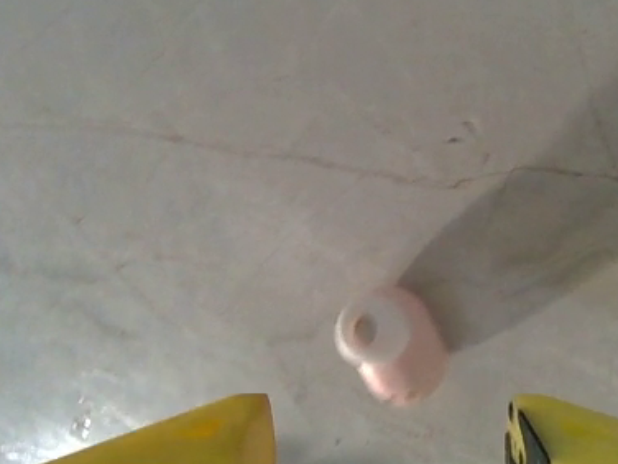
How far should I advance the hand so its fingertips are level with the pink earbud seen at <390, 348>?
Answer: 2.8 centimeters
